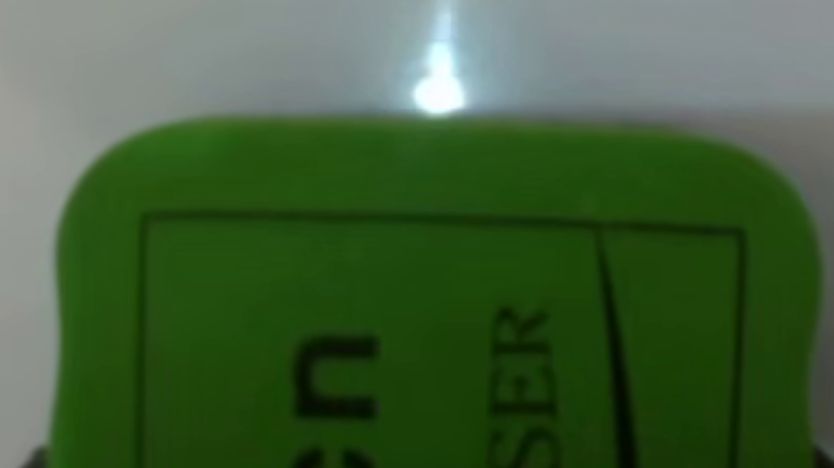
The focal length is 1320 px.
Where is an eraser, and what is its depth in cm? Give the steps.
Location: (436, 419)
Opposite edges: (55, 409), (808, 409)
Apparent size = 808 - 55 = 753 px
Real size ~ 5.4 cm
Depth = focal length * real size / apparent size = 1320 * 5.4 / 753 = 9.5 cm
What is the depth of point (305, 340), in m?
0.10
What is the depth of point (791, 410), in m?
0.10
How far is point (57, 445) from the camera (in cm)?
9.5
